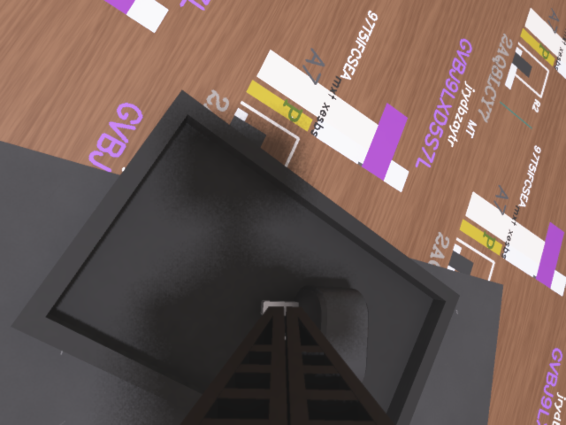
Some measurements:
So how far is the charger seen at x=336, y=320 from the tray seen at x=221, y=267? The distance separating the charger seen at x=336, y=320 and the tray seen at x=221, y=267 is roughly 0.058 metres.
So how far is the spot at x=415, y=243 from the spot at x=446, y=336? The distance separating the spot at x=415, y=243 and the spot at x=446, y=336 is roughly 0.059 metres.
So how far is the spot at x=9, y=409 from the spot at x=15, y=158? The distance separating the spot at x=9, y=409 and the spot at x=15, y=158 is roughly 0.097 metres.
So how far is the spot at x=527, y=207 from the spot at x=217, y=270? The distance separating the spot at x=527, y=207 and the spot at x=217, y=270 is roughly 0.224 metres.
